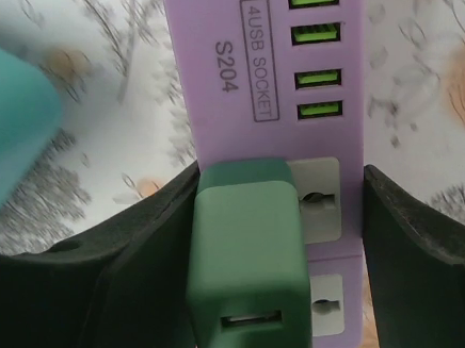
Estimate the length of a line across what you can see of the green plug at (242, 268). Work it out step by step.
Actual span ≈ 2.7 cm
Opposite edges: (189, 270), (307, 266)
Apparent span = √((307 − 189)² + (270 − 266)²) = 118 px
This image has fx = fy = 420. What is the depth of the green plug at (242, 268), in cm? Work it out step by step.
Depth = focal length × actual span ÷ apparent span = 420 × 2.7 ÷ 118 = 9.6 cm
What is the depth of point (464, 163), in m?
0.17
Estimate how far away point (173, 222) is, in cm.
9.4
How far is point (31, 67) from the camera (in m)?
0.14
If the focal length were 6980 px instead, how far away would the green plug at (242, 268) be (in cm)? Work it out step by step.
Depth = focal length × actual span ÷ apparent span = 6980 × 2.7 ÷ 118 = 159.7 cm
